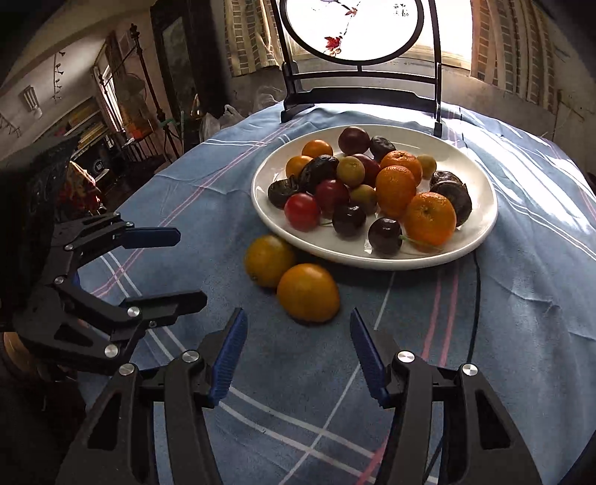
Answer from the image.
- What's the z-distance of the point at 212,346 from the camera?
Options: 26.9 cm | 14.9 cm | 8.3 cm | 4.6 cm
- 8.3 cm
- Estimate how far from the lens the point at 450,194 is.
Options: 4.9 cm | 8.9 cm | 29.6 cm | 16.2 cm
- 16.2 cm
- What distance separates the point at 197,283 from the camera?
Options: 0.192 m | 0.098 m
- 0.192 m
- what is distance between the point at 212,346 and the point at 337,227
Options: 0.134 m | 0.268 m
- 0.134 m
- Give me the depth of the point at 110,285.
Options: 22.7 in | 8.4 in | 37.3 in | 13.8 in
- 8.4 in
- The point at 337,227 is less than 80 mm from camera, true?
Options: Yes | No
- No
